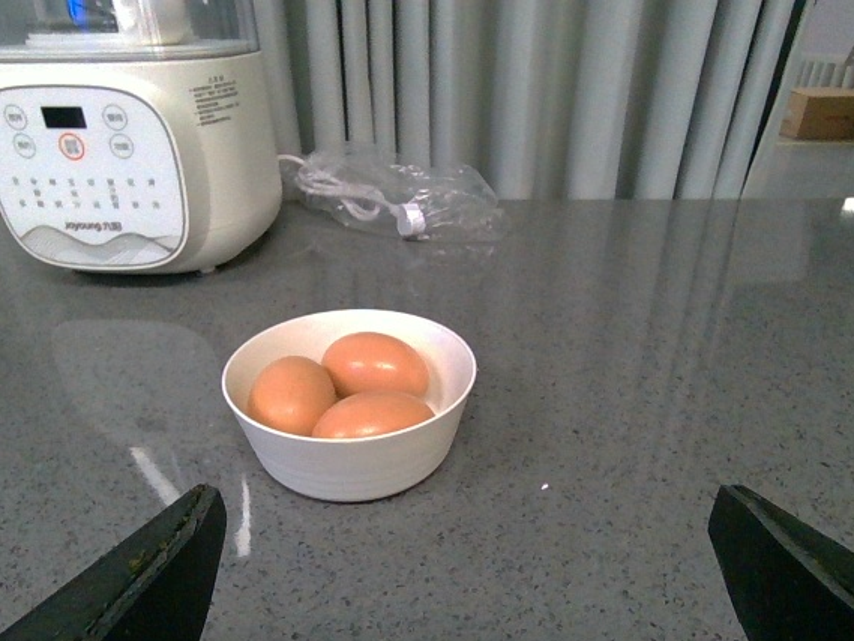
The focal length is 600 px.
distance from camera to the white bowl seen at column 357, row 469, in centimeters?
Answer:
around 24.5 centimeters
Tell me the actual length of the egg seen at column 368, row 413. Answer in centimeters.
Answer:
around 4.8 centimeters
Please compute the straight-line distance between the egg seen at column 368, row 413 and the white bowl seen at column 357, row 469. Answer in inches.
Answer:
around 0.9 inches
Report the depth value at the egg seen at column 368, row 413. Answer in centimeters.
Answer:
around 25.3 centimeters
